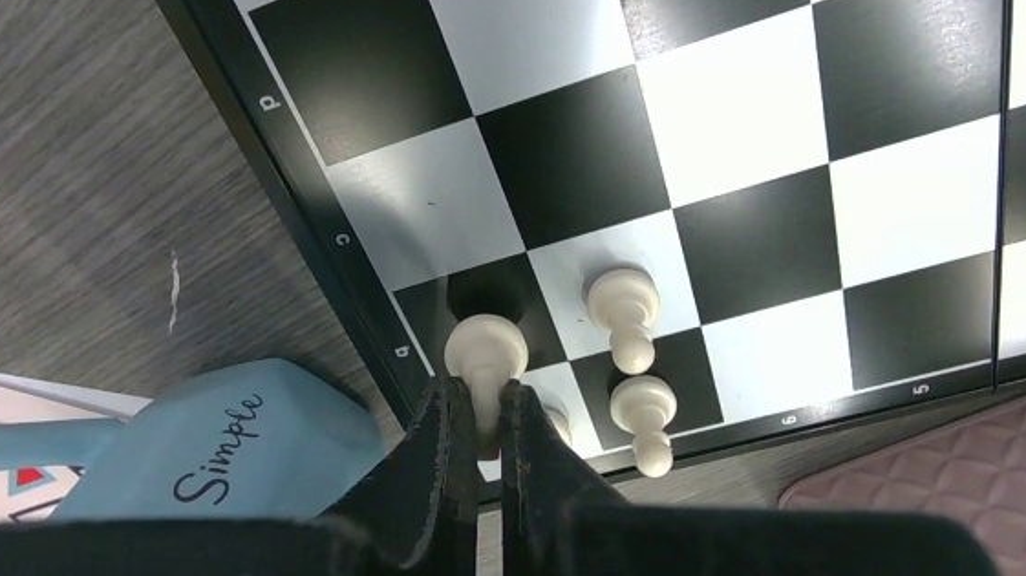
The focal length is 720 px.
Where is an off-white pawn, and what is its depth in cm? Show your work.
Position in the image: (620, 298)
Edges: (623, 269), (623, 370)
Span in pixels = 370 − 269 = 101 px
Actual span ≈ 2.2 cm
Distance = focal length × actual span / span in pixels = 720 × 2.2 / 101 = 15.7 cm
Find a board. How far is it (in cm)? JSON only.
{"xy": [763, 83], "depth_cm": 13.3}
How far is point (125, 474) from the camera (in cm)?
14.2
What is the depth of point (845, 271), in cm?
15.5
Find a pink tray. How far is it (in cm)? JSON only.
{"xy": [1003, 470], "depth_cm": 18.3}
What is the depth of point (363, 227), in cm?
15.2
